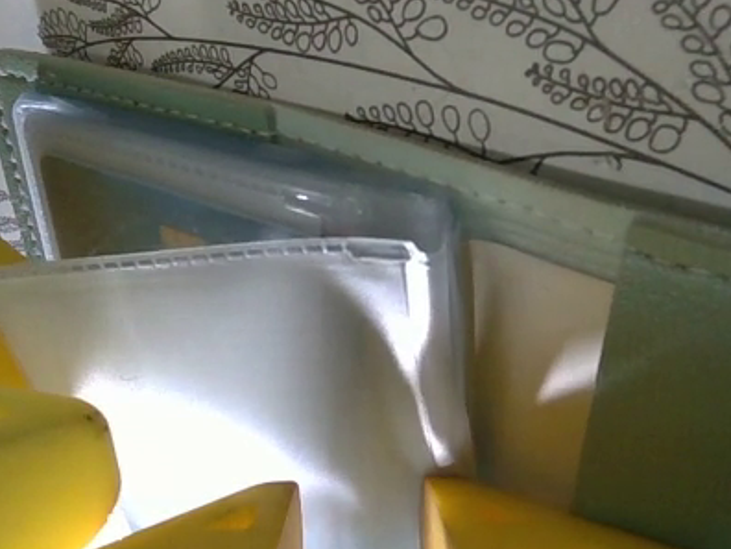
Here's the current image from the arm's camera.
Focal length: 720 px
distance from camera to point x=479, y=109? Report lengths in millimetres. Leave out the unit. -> 71
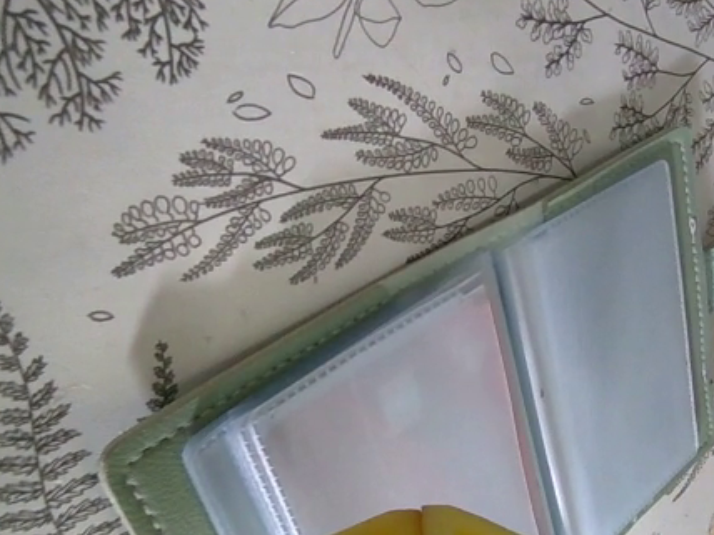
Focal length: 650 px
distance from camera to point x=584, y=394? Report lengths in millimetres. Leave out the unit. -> 159
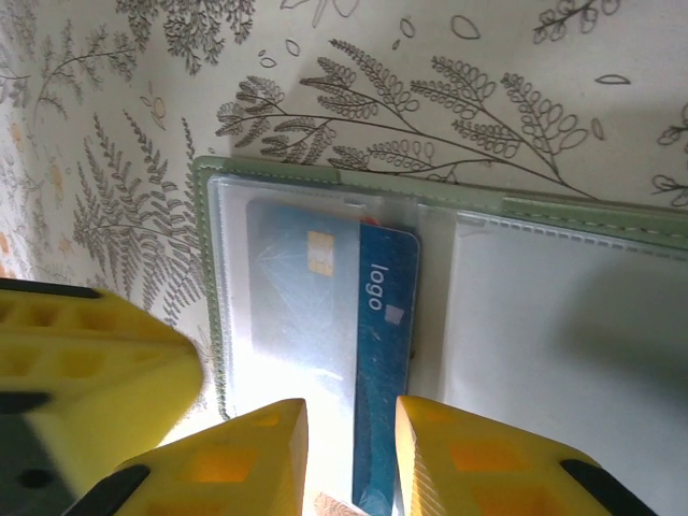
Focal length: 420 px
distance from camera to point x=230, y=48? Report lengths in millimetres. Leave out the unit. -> 125
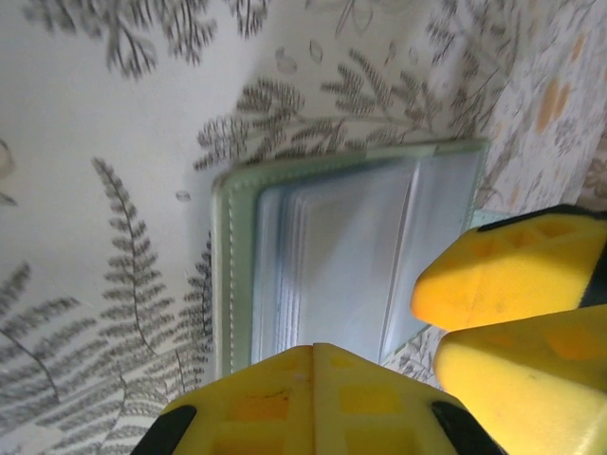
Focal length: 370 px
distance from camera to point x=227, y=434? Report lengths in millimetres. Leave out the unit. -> 59
